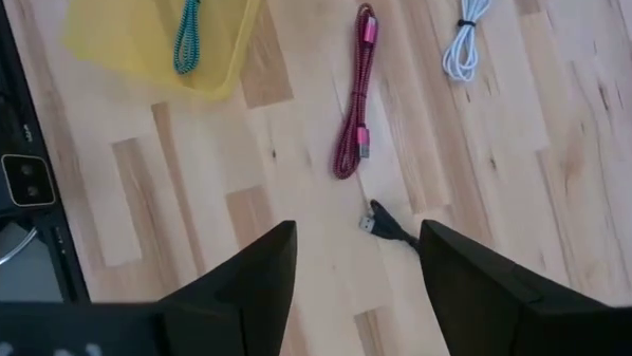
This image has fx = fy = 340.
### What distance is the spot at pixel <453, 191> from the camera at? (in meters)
0.353 meters.

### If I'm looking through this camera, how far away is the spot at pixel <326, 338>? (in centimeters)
33.7 centimeters.

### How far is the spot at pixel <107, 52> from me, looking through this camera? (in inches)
12.3 inches.

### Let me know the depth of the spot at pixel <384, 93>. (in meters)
0.348 meters.

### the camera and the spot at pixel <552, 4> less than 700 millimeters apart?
Yep.

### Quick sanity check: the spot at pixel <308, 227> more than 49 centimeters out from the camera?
Nope.

